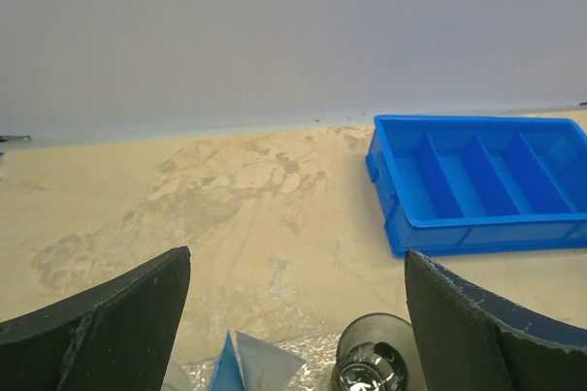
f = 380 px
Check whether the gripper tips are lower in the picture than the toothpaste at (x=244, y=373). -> No.
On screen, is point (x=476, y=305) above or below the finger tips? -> Below.
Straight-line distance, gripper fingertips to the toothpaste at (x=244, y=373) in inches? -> Roughly 7.0 inches.
